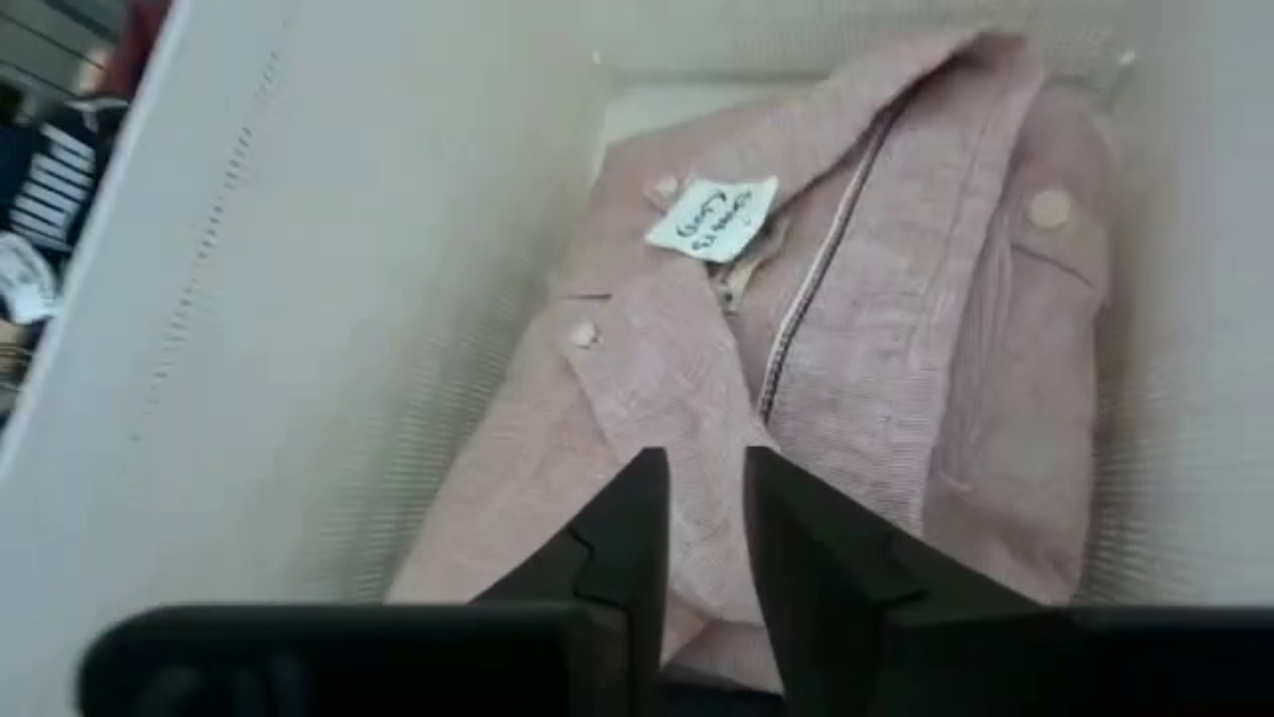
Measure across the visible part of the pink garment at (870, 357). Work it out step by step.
Physical size ≈ 19.6 cm
Edge pixels: (557, 283), (1093, 410)
Size in pixels = √((1093 − 557)² + (410 − 283)²) = 551 px
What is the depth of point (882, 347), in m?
0.177
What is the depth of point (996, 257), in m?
0.210
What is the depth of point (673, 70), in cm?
35.6
